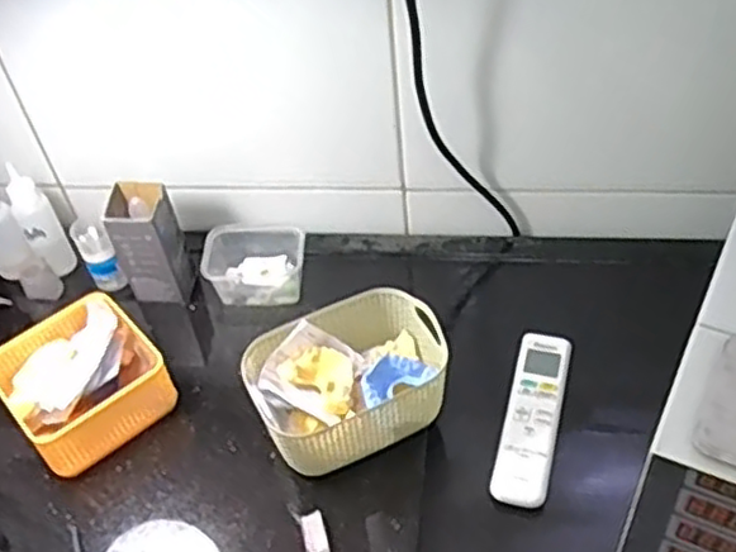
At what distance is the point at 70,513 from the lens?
2.421 ft

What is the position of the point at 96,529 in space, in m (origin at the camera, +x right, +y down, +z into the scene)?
(-0.234, 0.219, 0.719)

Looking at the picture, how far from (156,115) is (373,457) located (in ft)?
1.730

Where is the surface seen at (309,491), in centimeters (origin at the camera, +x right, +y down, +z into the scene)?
(-5.1, 18.9, 72.9)

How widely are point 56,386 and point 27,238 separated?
0.637 ft

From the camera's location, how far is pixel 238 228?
36.58 inches

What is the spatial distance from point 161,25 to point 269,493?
0.521 metres

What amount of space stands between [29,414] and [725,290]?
616 millimetres

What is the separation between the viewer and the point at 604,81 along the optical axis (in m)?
0.829

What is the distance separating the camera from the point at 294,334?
29.91 inches

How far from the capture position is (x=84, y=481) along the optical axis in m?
0.757

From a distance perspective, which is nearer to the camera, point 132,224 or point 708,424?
point 708,424

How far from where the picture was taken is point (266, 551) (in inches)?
27.47

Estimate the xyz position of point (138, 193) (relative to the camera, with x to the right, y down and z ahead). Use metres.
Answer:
(-0.235, -0.085, 0.859)

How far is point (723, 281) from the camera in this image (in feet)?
1.911

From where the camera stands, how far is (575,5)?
2.539ft

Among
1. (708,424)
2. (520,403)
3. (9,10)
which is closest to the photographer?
(708,424)

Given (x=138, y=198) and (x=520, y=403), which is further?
(x=138, y=198)

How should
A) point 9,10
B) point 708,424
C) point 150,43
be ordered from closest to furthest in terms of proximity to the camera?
point 708,424, point 9,10, point 150,43

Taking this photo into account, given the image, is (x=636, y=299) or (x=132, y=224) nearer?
(x=132, y=224)

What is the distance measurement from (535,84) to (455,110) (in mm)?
82

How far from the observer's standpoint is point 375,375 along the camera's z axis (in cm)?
73.9

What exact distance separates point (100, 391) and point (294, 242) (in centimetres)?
27.1
